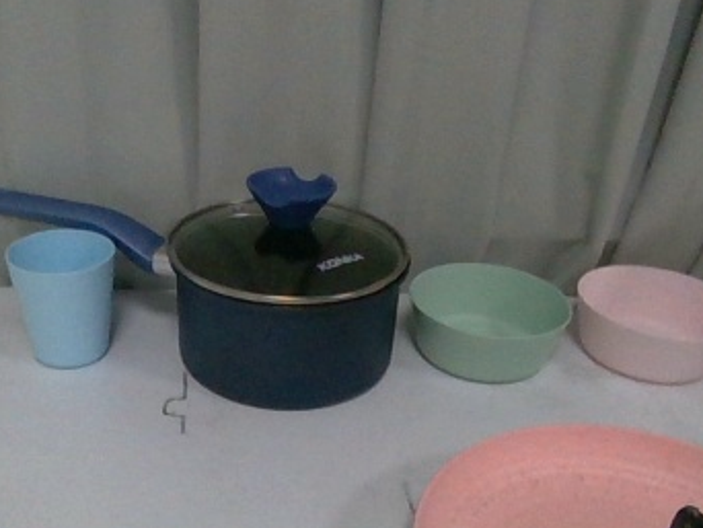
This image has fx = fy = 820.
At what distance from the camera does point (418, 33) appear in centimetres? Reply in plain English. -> The distance between the lens and point (418, 33) is 58.3 cm.
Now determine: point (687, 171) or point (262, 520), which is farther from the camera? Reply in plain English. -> Between point (262, 520) and point (687, 171), the one that lies farther from the camera is point (687, 171).
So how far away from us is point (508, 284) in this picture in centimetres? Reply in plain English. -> Point (508, 284) appears at a camera distance of 67.4 cm.
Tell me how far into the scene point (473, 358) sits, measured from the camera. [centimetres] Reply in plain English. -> From where the picture was taken, point (473, 358) is about 60.0 cm away.
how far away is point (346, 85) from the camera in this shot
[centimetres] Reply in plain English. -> Point (346, 85) is at a depth of 60.2 cm.
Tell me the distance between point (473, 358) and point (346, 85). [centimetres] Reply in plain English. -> Taking depth into account, point (473, 358) and point (346, 85) are 21.5 cm apart.
